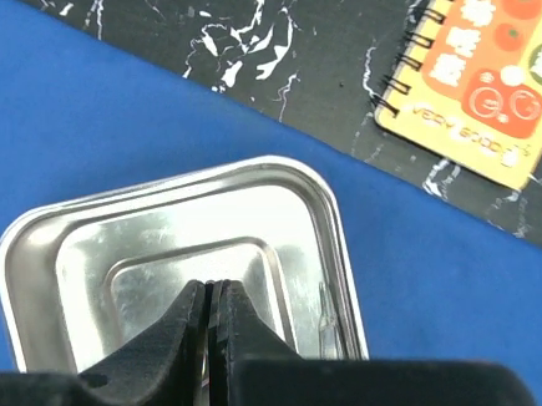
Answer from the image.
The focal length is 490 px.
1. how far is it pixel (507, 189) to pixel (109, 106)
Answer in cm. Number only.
21.3
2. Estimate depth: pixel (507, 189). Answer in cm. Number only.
26.0
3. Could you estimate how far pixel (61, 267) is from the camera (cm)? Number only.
25.9
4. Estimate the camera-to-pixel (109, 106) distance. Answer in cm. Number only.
26.0
